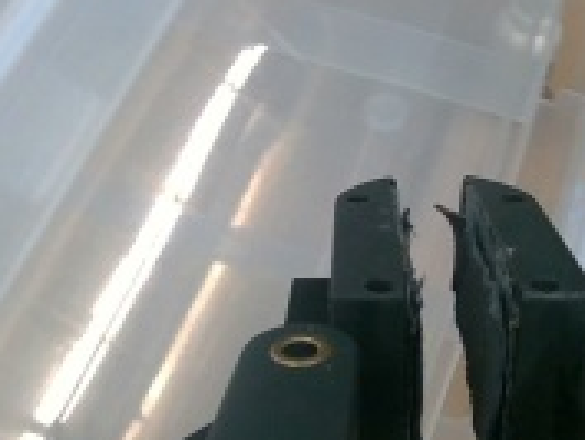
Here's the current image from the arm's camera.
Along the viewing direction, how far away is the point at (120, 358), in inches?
Around 12.7 inches.

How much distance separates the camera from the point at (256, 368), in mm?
75 millimeters.

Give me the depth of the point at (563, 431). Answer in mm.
The camera is 84 millimeters from the point at (563, 431).

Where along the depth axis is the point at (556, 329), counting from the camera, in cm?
Depth: 8.2 centimeters.

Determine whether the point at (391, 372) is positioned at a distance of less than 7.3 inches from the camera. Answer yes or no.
yes

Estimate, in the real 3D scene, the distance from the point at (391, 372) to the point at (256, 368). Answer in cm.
I get 1.9 centimeters.

